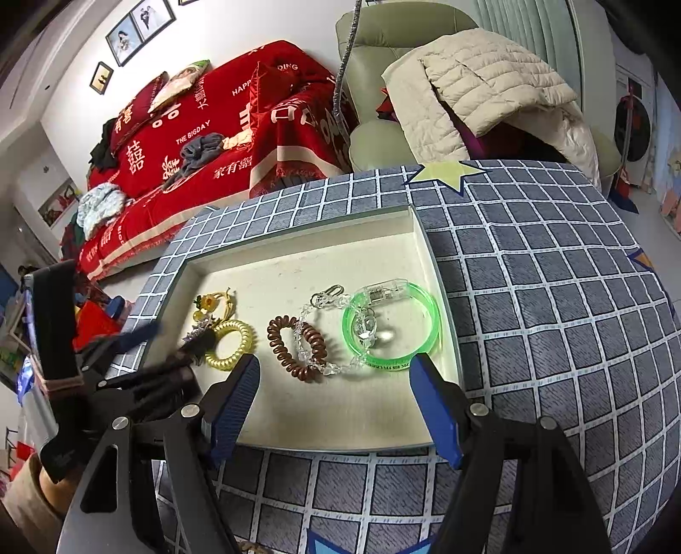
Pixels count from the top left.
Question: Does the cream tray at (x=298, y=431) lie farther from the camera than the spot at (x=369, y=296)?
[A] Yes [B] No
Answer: [B]

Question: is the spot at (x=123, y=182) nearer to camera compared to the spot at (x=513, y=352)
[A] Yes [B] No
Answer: [B]

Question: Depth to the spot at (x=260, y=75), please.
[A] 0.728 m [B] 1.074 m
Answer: [A]

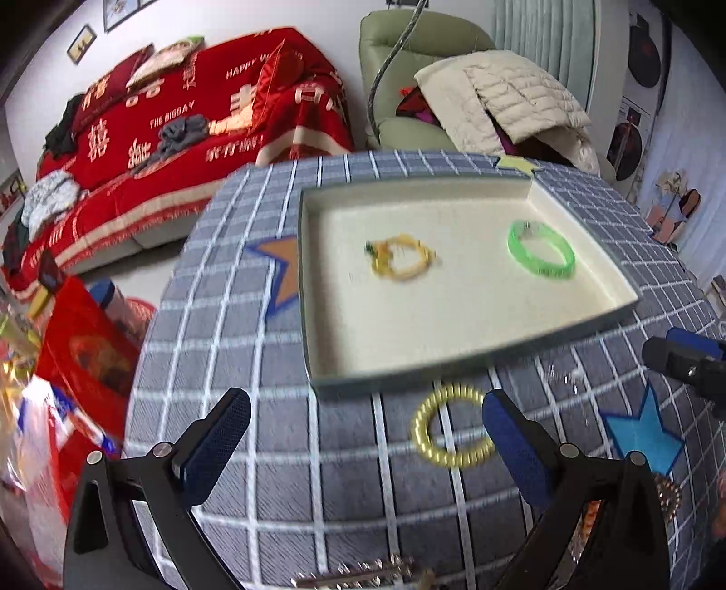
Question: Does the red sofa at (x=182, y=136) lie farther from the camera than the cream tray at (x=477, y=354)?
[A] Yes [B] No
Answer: [A]

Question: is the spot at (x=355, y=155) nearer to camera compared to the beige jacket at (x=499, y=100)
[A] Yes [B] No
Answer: [A]

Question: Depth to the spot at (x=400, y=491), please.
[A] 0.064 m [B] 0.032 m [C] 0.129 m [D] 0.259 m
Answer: [C]

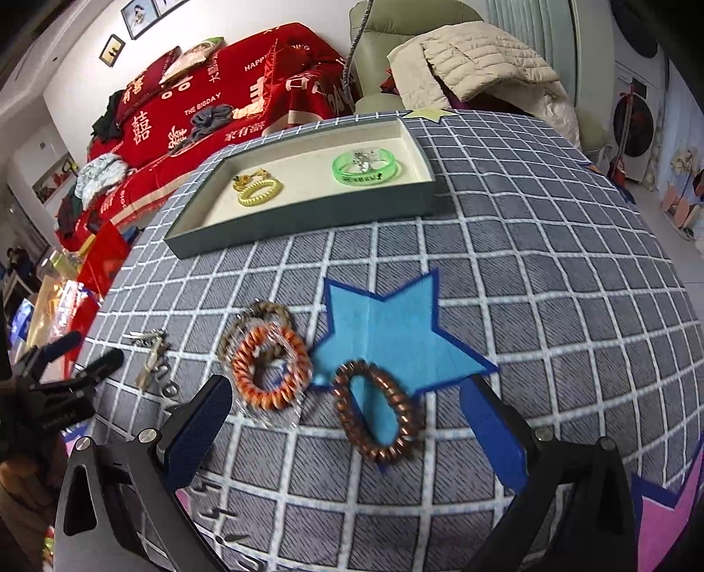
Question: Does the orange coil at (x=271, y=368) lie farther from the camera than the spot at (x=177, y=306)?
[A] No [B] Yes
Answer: [A]

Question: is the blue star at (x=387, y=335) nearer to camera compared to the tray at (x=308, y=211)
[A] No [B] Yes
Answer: [B]

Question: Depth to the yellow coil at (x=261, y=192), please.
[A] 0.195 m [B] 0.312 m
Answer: [B]

